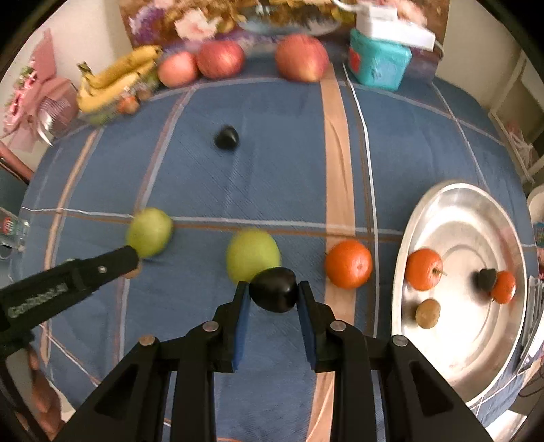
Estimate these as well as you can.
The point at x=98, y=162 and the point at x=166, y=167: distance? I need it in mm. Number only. 165
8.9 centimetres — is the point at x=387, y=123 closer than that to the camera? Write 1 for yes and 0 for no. 0
